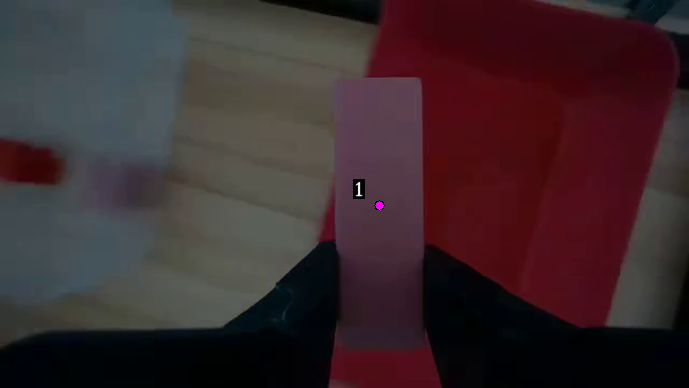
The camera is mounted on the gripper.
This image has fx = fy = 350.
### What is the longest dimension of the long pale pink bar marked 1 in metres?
approximately 0.08 m

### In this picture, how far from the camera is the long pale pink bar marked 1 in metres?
approximately 0.10 m

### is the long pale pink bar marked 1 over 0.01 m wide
yes

